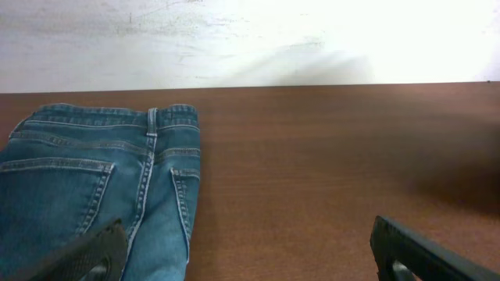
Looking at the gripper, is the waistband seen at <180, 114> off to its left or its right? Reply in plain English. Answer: Aligning the TCP with the waistband seen at <180, 114> requires a shift to the left.
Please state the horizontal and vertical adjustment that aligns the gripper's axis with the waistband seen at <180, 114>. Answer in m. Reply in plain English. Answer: In the end effector's frame, pointing the fingers straight at the waistband seen at <180, 114> calls for a shift of 0.11 m to the left and 0.06 m down.
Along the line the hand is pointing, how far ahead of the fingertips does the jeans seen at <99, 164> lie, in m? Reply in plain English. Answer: The fingertips would draw even with the jeans seen at <99, 164> after a forward move of 0.19 m.
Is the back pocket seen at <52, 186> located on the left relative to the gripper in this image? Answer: Yep.
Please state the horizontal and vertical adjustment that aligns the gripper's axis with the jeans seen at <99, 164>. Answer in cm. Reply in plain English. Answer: The sideways and vertical offset from the gripper's axis to the jeans seen at <99, 164> is 18 cm to the left and 9 cm down.
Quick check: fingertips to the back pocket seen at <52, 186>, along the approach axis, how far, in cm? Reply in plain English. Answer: In the pointing direction, the distance still to close between the jaws and the back pocket seen at <52, 186> is 16 cm.
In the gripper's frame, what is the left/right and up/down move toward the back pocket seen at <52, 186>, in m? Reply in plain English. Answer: In the gripper's own frame, pointing the fingers straight at the back pocket seen at <52, 186> calls for a shift of 0.22 m to the left and 0.10 m down.
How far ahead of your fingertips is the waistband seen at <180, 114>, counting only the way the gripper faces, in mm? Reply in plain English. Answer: For the fingertips to be even with the waistband seen at <180, 114>, the arm must advance 297 mm.
